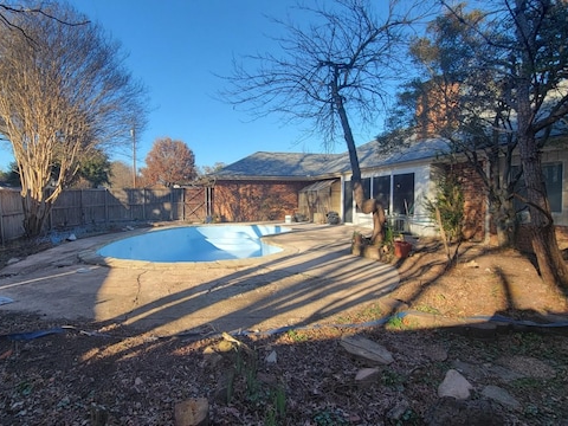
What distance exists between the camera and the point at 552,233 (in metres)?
5.45

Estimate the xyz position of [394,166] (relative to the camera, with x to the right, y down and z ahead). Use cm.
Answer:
(376, -162, 1211)

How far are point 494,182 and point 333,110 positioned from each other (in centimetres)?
393

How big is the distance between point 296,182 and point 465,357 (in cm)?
1655

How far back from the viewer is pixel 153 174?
37079mm

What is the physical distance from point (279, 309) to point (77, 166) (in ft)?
37.5

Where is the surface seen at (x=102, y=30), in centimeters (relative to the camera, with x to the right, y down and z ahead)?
(-598, -600, 1036)

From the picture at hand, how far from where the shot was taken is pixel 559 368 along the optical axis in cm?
343

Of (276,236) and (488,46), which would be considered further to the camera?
(276,236)

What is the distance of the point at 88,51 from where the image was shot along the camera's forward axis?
400 inches

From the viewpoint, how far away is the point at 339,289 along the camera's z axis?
18.1 ft

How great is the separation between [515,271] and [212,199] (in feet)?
49.9

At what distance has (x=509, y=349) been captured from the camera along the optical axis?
3785 millimetres

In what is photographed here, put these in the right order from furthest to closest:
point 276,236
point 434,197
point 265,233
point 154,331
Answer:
point 265,233, point 276,236, point 434,197, point 154,331

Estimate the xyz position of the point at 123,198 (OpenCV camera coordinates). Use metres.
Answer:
(-8.63, -0.79, 17.05)

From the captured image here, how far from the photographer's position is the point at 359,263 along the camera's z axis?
7442 mm

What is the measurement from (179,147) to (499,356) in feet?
125

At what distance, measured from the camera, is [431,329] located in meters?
4.07

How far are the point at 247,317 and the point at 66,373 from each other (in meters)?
2.03

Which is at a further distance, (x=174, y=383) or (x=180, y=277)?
(x=180, y=277)

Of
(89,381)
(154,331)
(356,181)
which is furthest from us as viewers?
(356,181)

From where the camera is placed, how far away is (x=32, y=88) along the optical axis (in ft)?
30.3

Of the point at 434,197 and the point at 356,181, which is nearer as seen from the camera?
the point at 356,181
